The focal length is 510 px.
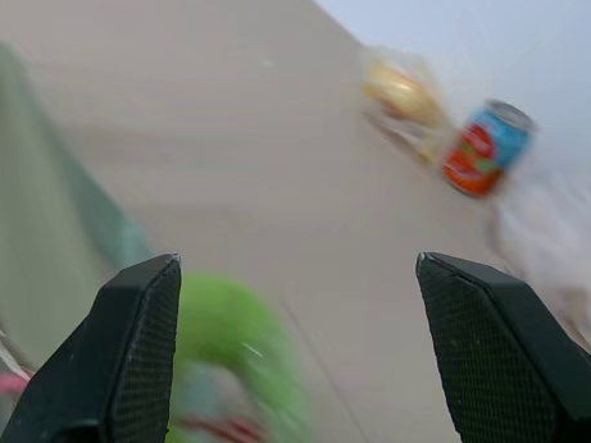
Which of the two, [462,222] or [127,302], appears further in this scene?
[462,222]

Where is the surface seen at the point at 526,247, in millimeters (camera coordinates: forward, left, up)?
(443, -194, -22)

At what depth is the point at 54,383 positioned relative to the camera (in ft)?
0.199

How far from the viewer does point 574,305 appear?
1.371ft

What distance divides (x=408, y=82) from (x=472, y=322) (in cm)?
56.9

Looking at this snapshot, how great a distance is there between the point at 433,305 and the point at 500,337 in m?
0.026

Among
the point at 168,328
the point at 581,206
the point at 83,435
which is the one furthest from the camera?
the point at 581,206

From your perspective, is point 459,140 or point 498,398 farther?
point 459,140

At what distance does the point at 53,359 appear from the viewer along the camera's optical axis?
0.064 metres

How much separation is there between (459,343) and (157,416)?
0.165ft

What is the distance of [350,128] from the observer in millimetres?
546

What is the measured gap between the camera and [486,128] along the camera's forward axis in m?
0.520

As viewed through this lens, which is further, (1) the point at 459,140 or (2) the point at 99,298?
(1) the point at 459,140

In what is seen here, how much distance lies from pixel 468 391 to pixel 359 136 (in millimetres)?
474

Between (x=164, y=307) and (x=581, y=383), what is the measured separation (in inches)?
2.37

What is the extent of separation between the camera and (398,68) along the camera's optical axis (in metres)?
0.620

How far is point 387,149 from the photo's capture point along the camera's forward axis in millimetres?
544

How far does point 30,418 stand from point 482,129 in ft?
1.722

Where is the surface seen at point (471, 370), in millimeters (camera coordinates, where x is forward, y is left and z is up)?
(81, -27, -23)

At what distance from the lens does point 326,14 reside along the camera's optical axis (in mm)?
804

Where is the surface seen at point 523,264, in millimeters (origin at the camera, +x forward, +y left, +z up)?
(435, -188, -36)

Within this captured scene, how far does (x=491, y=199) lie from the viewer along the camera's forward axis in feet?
1.792

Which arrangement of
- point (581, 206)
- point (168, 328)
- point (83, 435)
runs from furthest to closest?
point (581, 206) > point (168, 328) > point (83, 435)
